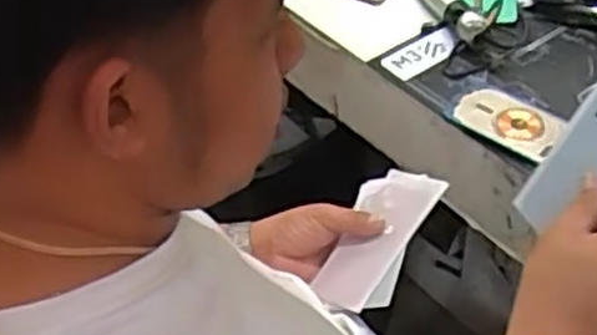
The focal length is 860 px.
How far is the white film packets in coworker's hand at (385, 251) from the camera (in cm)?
86.6
